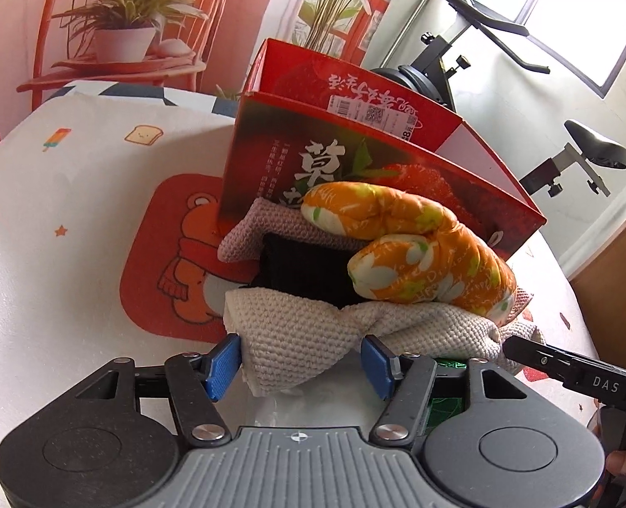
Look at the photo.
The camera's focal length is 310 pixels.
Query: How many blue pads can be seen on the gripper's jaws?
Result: There are two blue pads, one on each jaw.
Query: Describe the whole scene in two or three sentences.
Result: A gripper with two dark jaws reaches over a surface with a pale cartoon-print cover, where a small heap of fabric items lies in front of a red box. The heap includes a patterned orange item, a black one, and waffle-textured cloths in beige and pinkish tones. An exercise bike stands by a window in the background, and a potted plant on a red chair appears at the upper left.
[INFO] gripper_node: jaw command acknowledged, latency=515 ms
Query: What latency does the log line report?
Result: 515 ms
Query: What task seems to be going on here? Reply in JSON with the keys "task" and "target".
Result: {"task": "picking up or sorting fabric items with a gripper", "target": "the pile of cloths in front of the red box"}
Query: Please report the distance between the lens and the orange mitt at (422, 244). Round it.
Result: 6 inches
